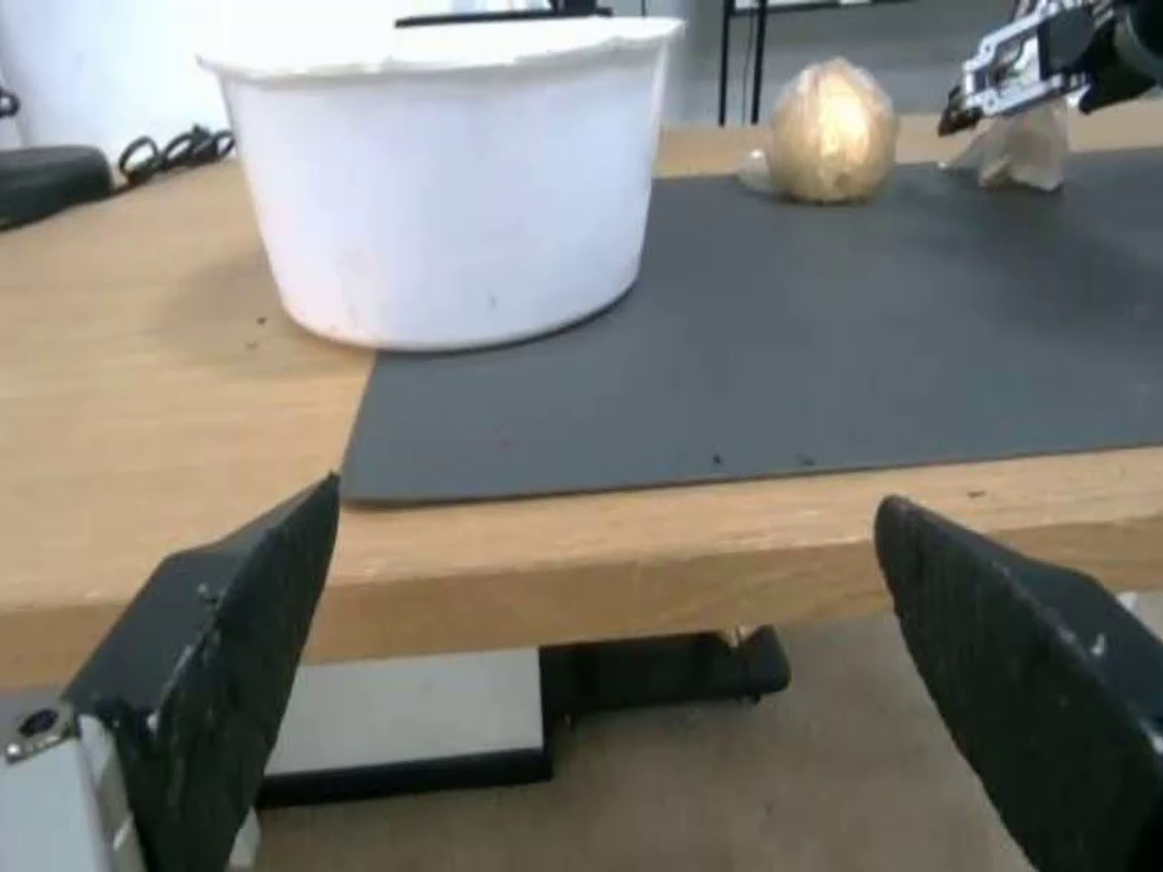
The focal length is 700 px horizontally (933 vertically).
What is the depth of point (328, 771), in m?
1.173
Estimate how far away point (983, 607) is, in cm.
9.8
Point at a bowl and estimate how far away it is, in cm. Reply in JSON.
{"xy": [435, 186], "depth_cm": 27.3}
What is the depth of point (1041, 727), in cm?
8.7
